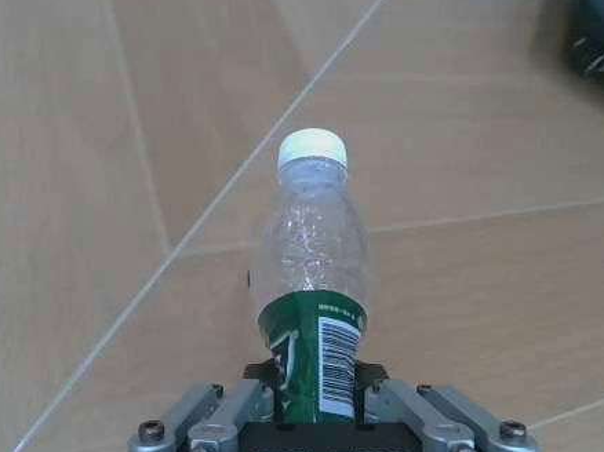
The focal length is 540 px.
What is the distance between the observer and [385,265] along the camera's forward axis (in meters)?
0.34

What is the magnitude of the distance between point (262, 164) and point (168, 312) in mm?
122

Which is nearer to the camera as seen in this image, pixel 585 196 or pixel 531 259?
pixel 531 259

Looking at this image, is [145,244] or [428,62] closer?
[145,244]

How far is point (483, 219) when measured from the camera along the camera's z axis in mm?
390

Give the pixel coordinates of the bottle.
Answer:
(309, 263)

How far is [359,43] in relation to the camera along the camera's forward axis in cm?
46.5

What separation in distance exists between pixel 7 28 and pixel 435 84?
325 mm

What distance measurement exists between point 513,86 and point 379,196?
0.22 meters

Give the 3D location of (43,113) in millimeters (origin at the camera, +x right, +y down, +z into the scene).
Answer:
(-156, -68, 323)

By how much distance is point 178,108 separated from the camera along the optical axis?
36.0 cm

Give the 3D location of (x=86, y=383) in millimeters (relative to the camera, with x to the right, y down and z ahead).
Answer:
(-102, 74, 246)

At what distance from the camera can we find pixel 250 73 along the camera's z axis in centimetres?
40.1

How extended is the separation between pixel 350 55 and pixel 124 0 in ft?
0.59

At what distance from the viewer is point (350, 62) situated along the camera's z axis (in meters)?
0.45

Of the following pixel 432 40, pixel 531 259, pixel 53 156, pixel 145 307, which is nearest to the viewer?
pixel 145 307

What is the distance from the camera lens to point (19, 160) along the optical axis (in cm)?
30.0

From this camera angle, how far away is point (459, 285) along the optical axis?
349 mm
